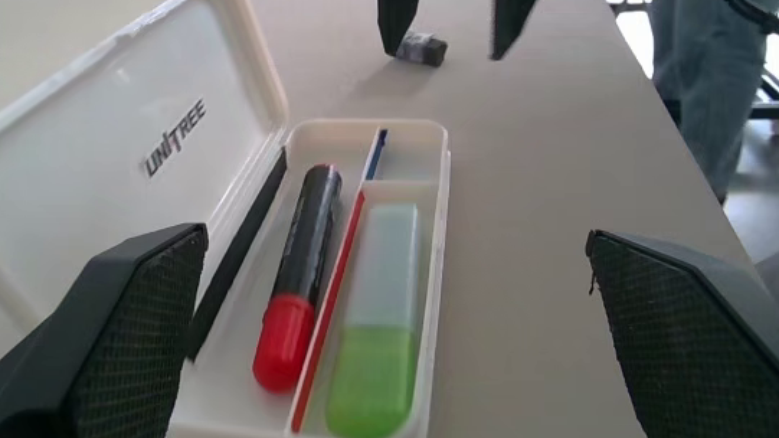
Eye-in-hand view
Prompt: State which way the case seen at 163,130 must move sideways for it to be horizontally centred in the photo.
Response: Right

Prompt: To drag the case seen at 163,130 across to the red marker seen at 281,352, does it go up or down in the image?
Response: Down

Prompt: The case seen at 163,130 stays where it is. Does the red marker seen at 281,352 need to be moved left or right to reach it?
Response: Left

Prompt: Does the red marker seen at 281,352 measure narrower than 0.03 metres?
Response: Yes

